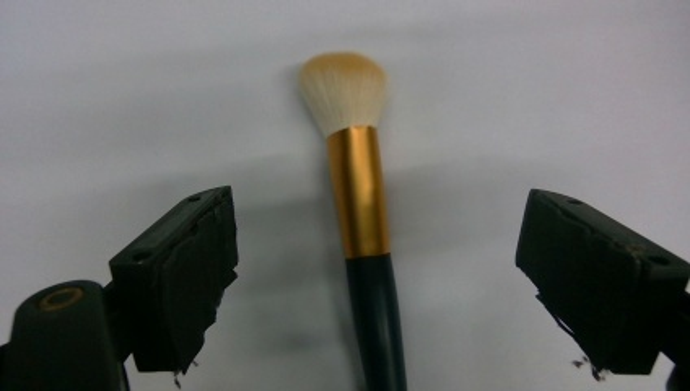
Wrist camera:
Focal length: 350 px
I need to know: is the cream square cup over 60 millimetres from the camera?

I can't see the cream square cup here.

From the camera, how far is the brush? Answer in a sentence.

It's roughly 126 millimetres from the lens.

